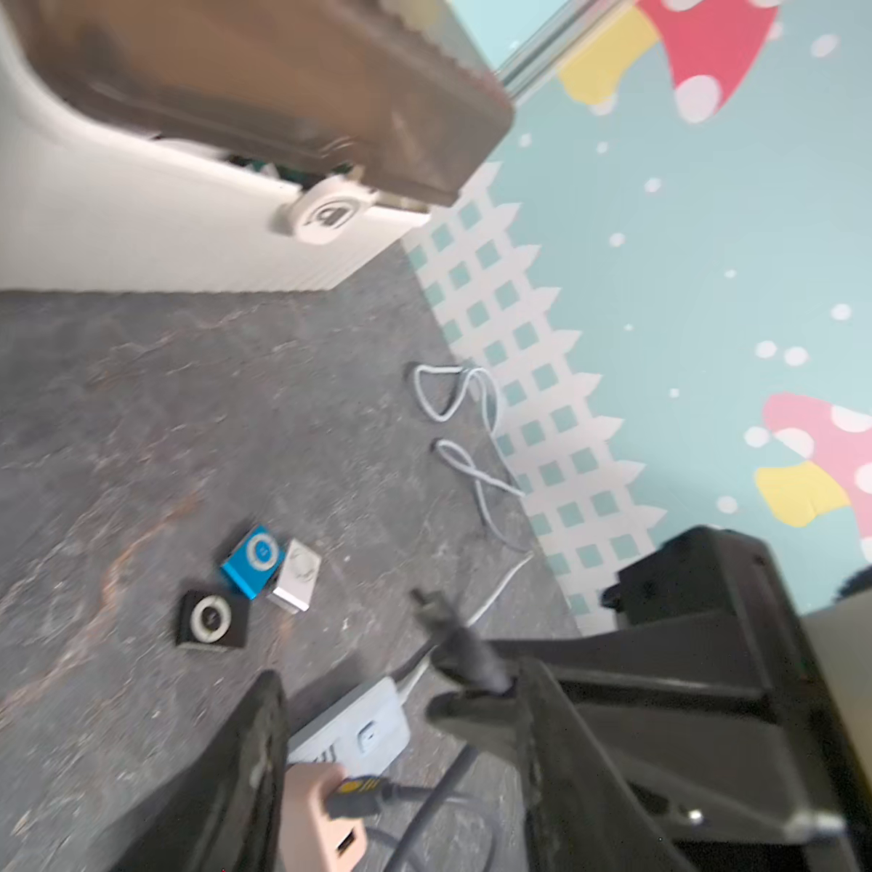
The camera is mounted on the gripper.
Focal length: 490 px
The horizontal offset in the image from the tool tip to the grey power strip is 0.8 inches to the left.
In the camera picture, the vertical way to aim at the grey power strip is down.
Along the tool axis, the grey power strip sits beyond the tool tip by 5.1 inches.
